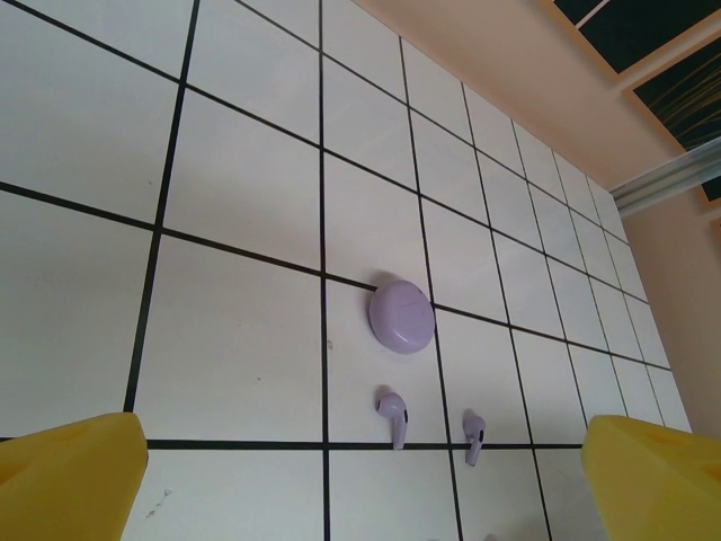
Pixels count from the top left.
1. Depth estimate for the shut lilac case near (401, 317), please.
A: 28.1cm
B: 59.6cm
A
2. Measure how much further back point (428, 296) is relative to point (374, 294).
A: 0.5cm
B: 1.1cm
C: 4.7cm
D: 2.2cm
C
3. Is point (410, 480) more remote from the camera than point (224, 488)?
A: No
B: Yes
B
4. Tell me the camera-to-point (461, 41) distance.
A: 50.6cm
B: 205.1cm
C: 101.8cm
A
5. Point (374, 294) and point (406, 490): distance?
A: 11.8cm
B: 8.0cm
A
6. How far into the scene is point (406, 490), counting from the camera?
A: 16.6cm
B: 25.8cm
B
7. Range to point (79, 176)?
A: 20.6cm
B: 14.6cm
A
